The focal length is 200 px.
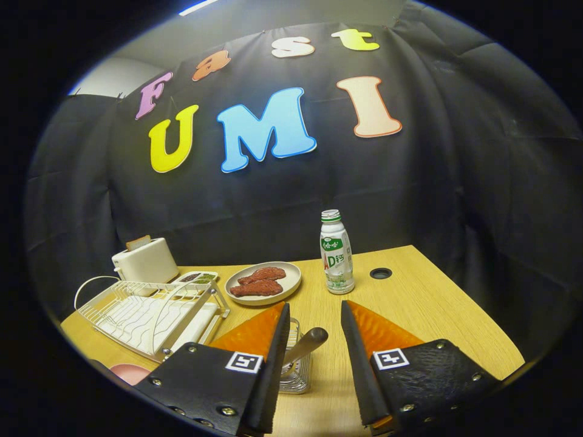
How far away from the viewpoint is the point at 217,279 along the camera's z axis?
570 mm

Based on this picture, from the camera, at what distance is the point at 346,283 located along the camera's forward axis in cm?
37.4

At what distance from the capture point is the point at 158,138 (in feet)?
2.227

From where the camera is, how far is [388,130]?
0.526m

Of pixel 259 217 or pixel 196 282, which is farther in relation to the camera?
pixel 259 217

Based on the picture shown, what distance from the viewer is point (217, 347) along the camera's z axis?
77 mm

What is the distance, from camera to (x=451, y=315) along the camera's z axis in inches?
7.85

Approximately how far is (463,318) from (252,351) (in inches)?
12.46

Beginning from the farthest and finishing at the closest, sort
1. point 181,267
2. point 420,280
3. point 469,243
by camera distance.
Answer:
point 181,267 > point 469,243 > point 420,280

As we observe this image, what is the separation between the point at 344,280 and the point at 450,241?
1.647 feet

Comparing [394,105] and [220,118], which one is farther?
[220,118]

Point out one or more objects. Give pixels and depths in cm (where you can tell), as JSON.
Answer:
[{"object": "white wire dish rack", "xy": [146, 312]}, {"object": "pink plate", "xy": [131, 372]}, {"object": "capped white drink bottle", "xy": [336, 252], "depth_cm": 36.1}, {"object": "pale oval dish", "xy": [292, 280]}, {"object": "small wire basket", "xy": [296, 364]}, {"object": "white toaster", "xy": [147, 261], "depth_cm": 49.4}]

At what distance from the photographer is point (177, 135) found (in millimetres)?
665

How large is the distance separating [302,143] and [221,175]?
0.990 feet

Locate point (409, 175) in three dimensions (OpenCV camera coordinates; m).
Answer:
(0.370, -0.162, 0.540)

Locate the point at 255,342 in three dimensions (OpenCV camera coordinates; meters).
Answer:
(-0.021, 0.075, 0.086)

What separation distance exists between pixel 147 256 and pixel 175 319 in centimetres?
28.4

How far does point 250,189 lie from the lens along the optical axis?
646 millimetres
